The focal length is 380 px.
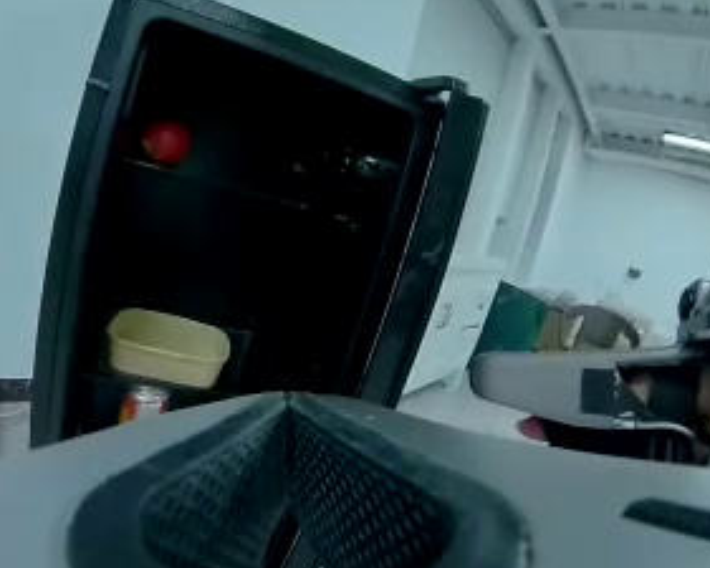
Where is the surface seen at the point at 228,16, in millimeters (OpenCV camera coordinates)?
(-109, -243, 280)

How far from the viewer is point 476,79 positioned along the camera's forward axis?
2.499 metres

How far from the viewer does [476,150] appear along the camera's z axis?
0.398 meters

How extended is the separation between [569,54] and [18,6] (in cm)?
413.1

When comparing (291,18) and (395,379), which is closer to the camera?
(395,379)

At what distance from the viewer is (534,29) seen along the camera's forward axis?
266.8cm

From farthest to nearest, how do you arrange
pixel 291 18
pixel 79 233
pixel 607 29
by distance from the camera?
pixel 607 29
pixel 291 18
pixel 79 233

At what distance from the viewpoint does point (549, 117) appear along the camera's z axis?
3.578 m

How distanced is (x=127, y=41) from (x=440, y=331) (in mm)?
1632

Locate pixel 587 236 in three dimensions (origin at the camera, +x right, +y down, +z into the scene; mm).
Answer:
(3196, -553, 4983)

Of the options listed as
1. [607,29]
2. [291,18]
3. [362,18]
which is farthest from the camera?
[607,29]

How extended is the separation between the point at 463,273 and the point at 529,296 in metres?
0.952

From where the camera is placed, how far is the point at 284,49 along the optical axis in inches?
12.35

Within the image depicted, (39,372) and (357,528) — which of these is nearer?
(357,528)

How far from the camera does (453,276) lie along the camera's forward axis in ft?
5.256

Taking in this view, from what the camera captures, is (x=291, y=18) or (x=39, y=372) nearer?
(x=39, y=372)

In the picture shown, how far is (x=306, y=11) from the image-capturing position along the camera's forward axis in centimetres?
112.3

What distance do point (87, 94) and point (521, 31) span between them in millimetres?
3498

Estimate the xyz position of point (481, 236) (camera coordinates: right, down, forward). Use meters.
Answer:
(1.019, -0.363, 3.056)

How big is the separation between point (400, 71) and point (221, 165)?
4.539ft

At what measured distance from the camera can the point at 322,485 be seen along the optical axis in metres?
0.102

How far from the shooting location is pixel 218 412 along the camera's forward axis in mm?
100

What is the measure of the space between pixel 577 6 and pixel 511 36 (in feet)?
2.086
